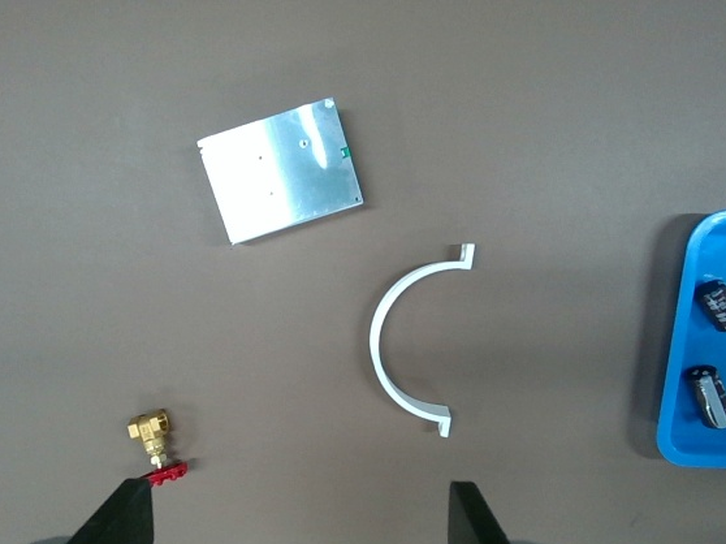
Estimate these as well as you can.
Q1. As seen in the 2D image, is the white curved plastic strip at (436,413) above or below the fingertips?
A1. Above.

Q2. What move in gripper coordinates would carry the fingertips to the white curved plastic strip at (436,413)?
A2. Right by 11.8 centimetres / down by 6.8 centimetres / forward by 35.5 centimetres.

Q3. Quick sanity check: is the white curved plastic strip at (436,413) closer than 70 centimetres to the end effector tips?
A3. Yes.

